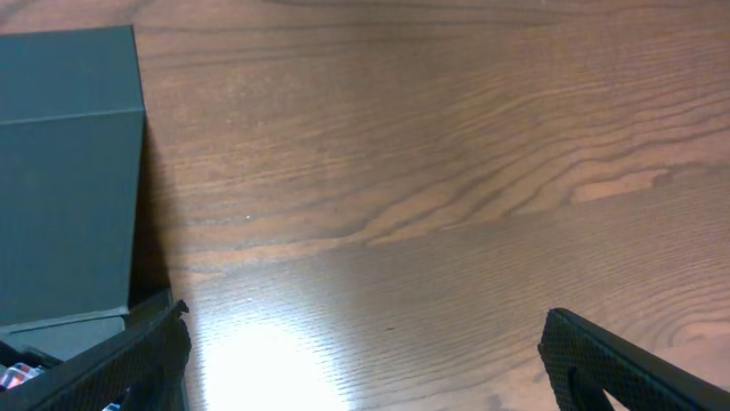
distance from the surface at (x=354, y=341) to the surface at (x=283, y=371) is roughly 0.074 metres
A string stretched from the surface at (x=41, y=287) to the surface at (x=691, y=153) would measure 0.638 metres.
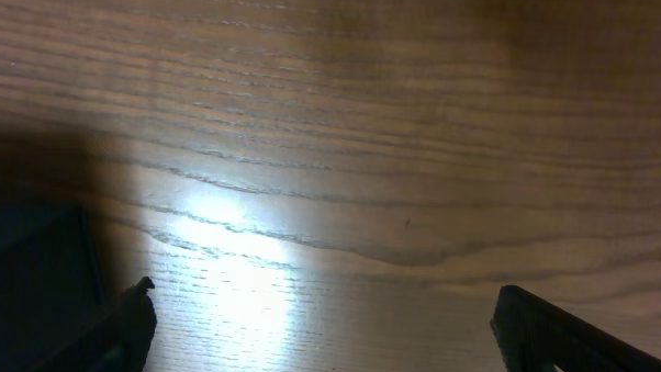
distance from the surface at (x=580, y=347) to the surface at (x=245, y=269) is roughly 0.179 metres
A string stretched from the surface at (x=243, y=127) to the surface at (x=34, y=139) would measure 0.115 metres.
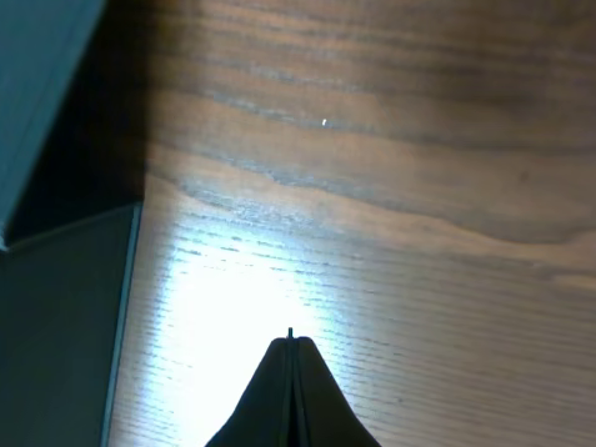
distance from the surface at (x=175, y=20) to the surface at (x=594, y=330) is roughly 0.225 metres
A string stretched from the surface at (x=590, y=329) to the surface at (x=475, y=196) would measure 0.078 metres.
